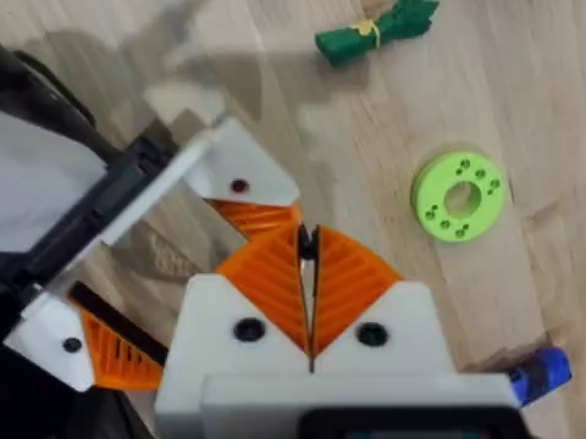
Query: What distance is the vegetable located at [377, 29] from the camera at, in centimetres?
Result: around 36.5 centimetres
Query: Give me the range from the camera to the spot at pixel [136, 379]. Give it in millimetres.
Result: around 271 millimetres
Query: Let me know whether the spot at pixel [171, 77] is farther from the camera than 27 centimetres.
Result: yes
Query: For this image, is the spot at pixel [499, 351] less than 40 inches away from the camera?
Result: yes
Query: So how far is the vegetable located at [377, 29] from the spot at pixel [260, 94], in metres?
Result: around 0.112 metres
